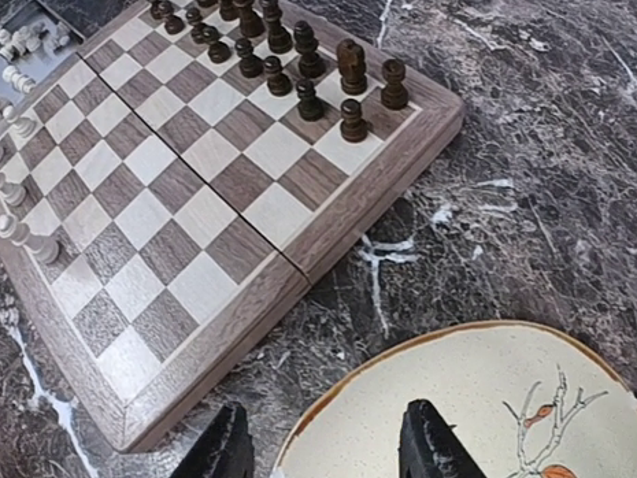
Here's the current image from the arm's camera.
fingertips to the bird-painted plate at [554, 429], forward component along the approach axis only in inches? Return JSON.
Answer:
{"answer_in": 2.4}
fingertips to the board at [197, 204], forward component along the approach axis only in inches? Return JSON.
Answer:
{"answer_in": 6.8}
Estimate the sideways and vertical offset of the bird-painted plate at [554, 429] from the gripper's line of sight. Give it in inches. Return JSON. Count right and up as positive.
Answer:
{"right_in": 4.5, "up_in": -4.3}
Determine the left-right offset of the board at [197, 204] from the fingertips. Give it in inches. Return JSON. Count right as positive.
Answer:
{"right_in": -3.0}
